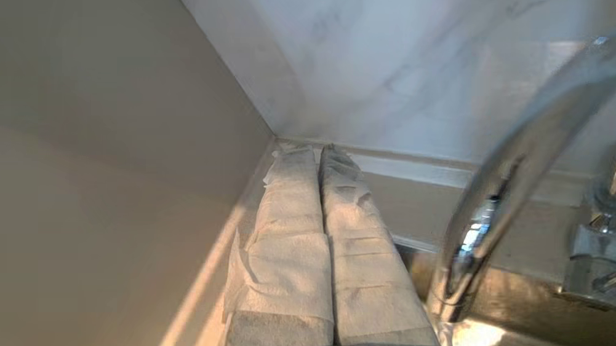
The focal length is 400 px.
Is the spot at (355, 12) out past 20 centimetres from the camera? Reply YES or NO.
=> YES.
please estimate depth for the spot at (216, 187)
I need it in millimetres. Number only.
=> 567
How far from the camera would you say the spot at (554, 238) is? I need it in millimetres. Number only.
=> 445
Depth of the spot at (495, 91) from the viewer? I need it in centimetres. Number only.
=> 39.5
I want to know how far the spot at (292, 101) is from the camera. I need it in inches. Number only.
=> 21.7
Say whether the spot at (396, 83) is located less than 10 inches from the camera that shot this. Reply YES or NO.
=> NO.
